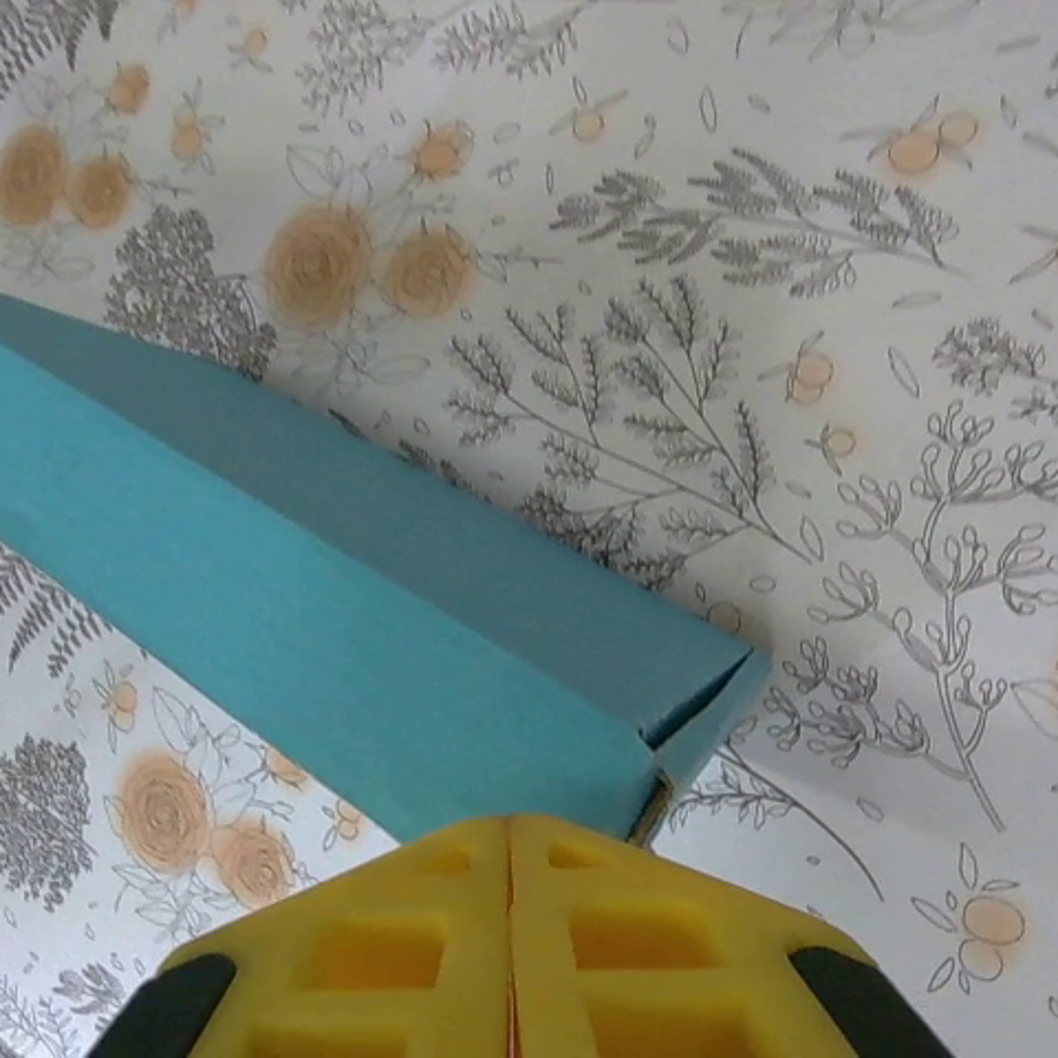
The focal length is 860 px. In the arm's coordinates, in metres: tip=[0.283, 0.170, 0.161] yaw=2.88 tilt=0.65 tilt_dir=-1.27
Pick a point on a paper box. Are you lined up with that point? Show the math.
Paper box: pixel (435, 655)
Going straight down, the gripper lands at: (562, 818)
Error right in the picture ≈ -0.018 m
Error up in the picture ≈ 0.020 m
Picture right, in the arm's axes = (cos(yaw), sin(yaw)) = (cos(2.88), sin(2.88)) = (-0.966, 0.259)
Picture up, in the arm's axes = (-sin(yaw), cos(yaw)) = (-0.259, -0.966)
Move = error right × picture right + error up × picture up = -0.018 × (-0.966, 0.259) + 0.020 × (-0.259, -0.966) = (0.012, -0.024) m
New position = tip + move = (0.283, 0.170) + (0.012, -0.024) = (0.295, 0.146) m
Length of the move = √(0.012² + (-0.024)²) = 0.027 m
Lined up (within 0.02 m)? 0.027 ≥ 0.02, so no
